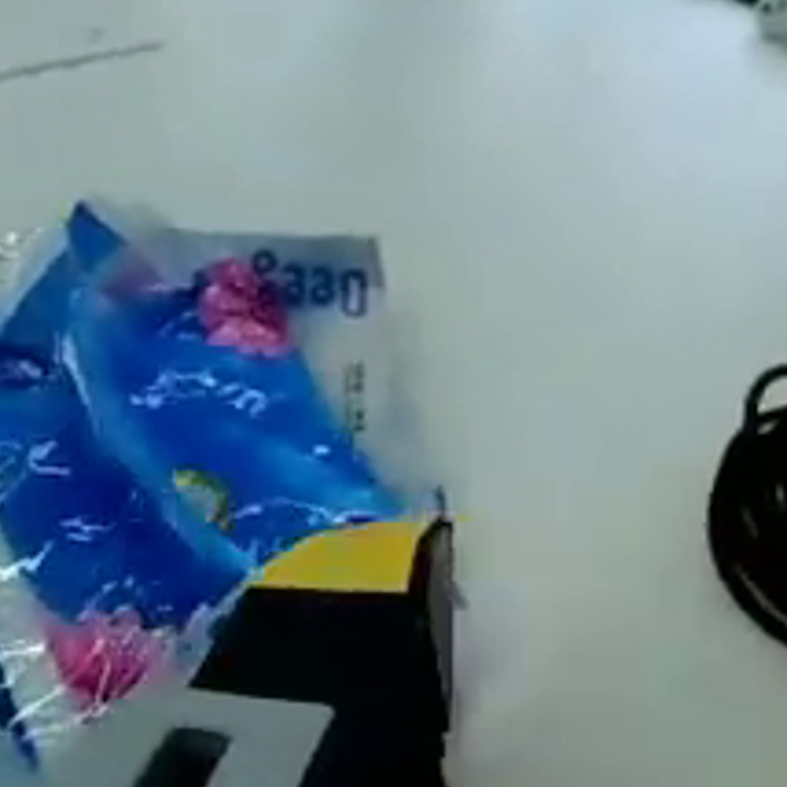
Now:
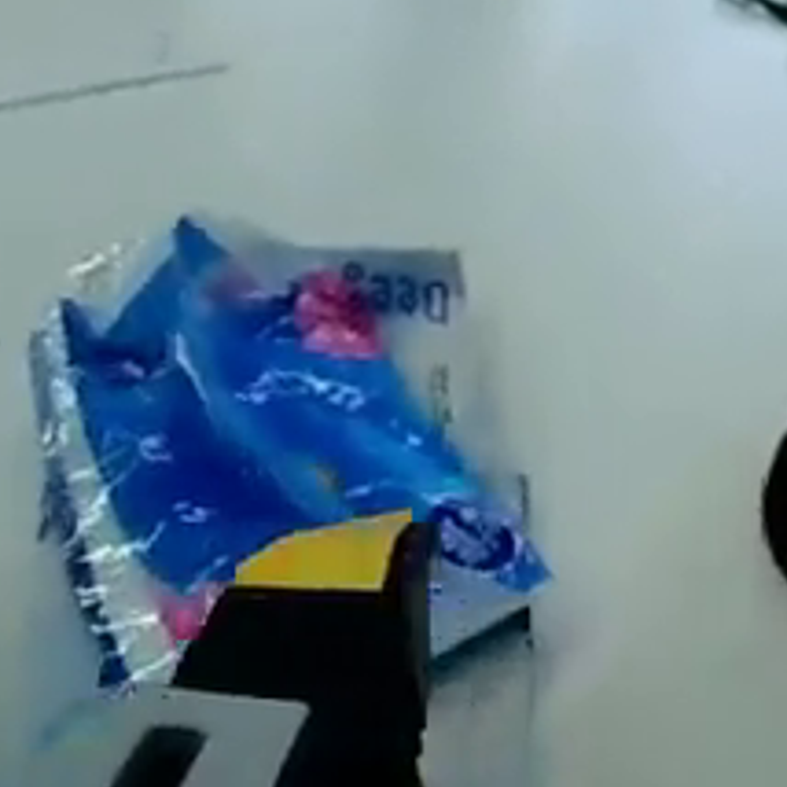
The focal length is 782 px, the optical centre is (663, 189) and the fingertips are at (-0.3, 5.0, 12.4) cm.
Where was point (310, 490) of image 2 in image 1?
[197, 510]
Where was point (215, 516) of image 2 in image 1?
[105, 535]
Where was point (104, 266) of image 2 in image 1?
[0, 257]
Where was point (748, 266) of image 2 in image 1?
[698, 256]
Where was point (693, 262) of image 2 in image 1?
[638, 252]
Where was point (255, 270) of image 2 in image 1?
[157, 260]
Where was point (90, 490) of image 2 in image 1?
out of view
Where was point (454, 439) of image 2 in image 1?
[365, 448]
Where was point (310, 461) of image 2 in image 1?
[201, 476]
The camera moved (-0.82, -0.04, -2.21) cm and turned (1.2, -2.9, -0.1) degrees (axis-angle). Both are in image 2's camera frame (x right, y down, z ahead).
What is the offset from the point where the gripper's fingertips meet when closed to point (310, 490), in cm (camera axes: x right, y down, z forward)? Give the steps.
In image 1: (197, 510)
Lens distortion: too large to triangulate
Estimated depth ≈ 14.6 cm
Right of the camera ≈ -7.5 cm
Down from the camera ≈ 6.5 cm
Offset = (right, down, depth) − fingertips = (-7.5, 6.5, 14.6) − (-0.3, 5.0, 12.4) = (-7.2, 1.5, 2.2) cm
Is that point where the fingertips would close? no
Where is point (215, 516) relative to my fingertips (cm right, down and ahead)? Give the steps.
In image 1: (105, 535)
Lens distortion: too large to triangulate
Estimated depth ≈ 15.1 cm
Right of the camera ≈ -10.6 cm
Down from the camera ≈ 7.8 cm
Offset = (right, down, depth) − fingertips = (-10.6, 7.8, 15.1) − (-0.3, 5.0, 12.4) = (-10.3, 2.8, 2.7) cm
Is that point where the fingertips would close? no
